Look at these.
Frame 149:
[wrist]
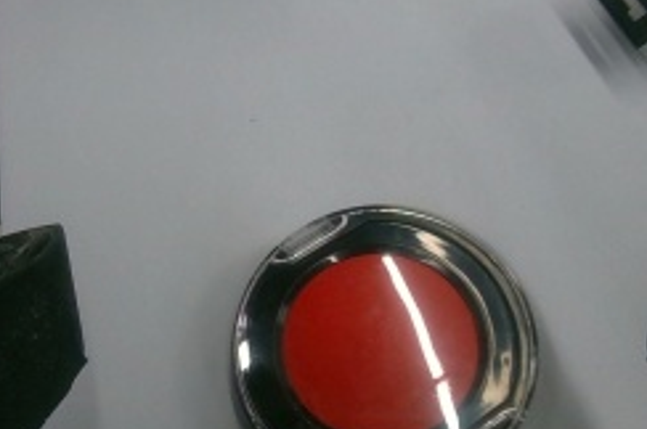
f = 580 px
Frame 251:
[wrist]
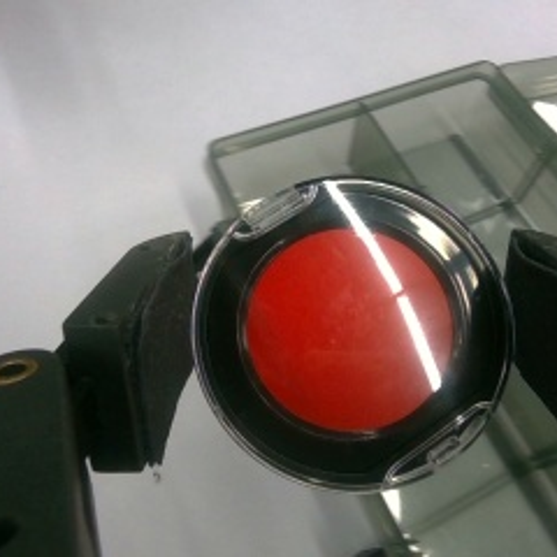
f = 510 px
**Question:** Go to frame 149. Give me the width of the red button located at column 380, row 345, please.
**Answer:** Close to 4.0 centimetres.

